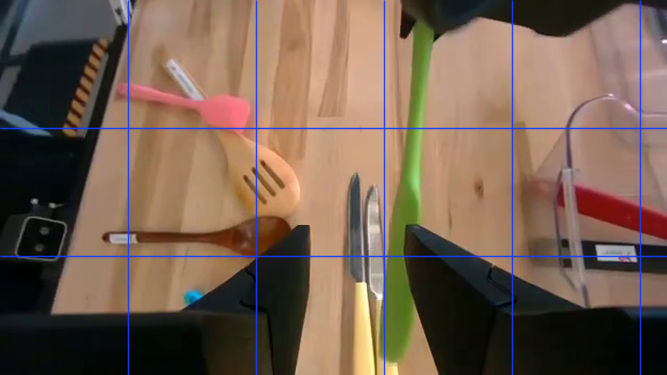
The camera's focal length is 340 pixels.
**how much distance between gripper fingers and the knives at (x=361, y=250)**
approx. 21.2 centimeters

